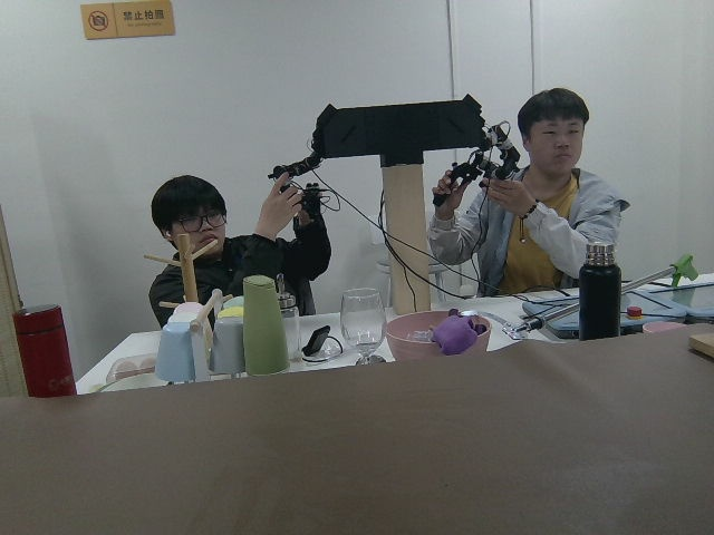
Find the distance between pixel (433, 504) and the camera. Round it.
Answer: ~45 cm.
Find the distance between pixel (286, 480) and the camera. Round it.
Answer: ~50 cm.
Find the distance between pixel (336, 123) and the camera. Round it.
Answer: ~130 cm.
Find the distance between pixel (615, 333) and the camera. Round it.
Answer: ~95 cm.
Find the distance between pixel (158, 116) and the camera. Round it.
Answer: ~246 cm.
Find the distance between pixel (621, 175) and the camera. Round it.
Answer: ~280 cm.
